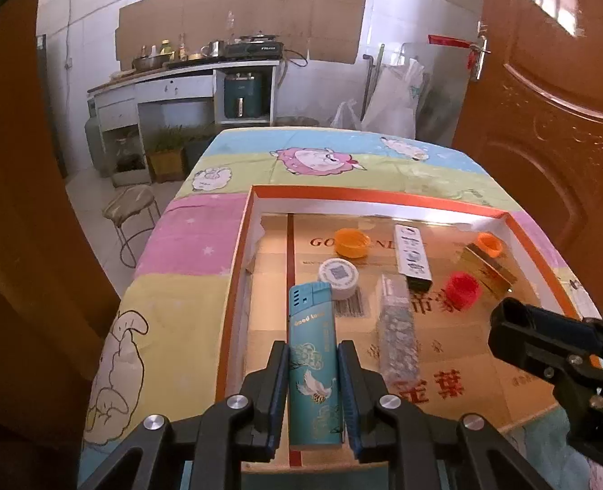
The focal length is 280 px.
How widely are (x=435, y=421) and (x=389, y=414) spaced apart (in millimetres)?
16

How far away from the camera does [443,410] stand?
0.434 ft

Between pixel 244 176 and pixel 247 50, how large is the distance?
4.194ft

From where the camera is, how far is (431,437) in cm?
5.5

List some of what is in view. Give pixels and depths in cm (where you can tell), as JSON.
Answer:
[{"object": "orange-rimmed tray", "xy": [245, 241], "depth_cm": 21.4}, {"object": "teal lighter", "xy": [313, 359], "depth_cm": 11.0}, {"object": "stool", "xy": [130, 215], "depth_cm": 96.2}, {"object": "cartoon cloth", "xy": [313, 161], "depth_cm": 39.0}, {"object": "clear patterned lighter", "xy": [394, 328]}]

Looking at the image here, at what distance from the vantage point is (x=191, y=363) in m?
0.152

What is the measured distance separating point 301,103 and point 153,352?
6.374 feet

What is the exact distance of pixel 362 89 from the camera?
1.728m

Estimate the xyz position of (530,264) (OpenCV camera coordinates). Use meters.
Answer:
(0.249, 0.012, 0.226)

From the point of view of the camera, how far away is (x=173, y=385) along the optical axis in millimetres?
139

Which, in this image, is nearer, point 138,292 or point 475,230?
point 138,292

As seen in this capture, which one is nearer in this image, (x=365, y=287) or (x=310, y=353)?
(x=310, y=353)

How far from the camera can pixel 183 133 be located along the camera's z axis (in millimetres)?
1656

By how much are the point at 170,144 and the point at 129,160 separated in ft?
1.128

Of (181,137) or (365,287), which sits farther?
(181,137)

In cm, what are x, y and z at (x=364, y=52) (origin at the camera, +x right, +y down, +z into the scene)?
(41.9, -139.4, 159.1)

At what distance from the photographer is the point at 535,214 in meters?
0.547

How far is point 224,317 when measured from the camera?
0.481ft
